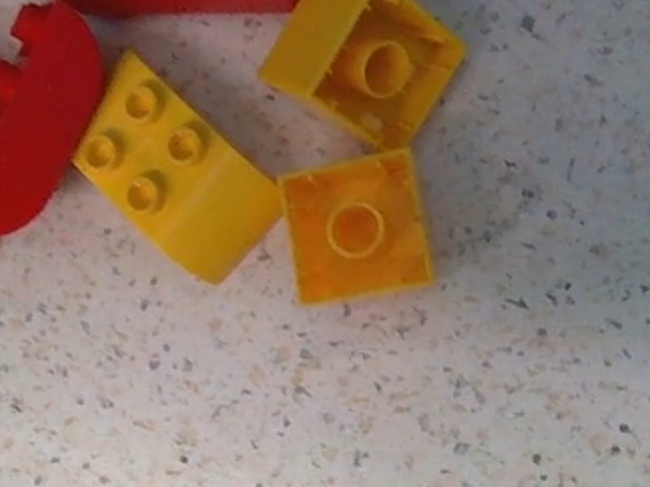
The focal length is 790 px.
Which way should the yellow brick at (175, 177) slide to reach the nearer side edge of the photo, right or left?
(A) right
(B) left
(B)
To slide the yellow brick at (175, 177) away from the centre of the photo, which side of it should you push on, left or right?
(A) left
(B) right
(B)
